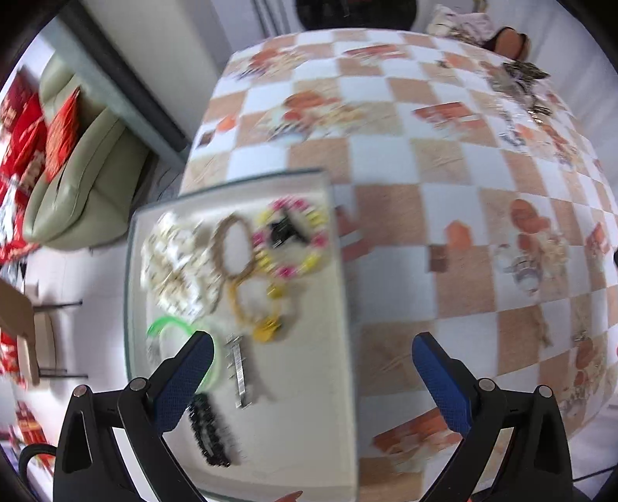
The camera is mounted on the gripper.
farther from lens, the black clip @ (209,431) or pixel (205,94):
Pixel (205,94)
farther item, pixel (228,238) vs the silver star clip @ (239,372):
Pixel (228,238)
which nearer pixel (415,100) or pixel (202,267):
Pixel (202,267)
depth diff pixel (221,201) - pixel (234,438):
6.2cm
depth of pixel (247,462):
13.6cm
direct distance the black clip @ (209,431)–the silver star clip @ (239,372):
6.6cm
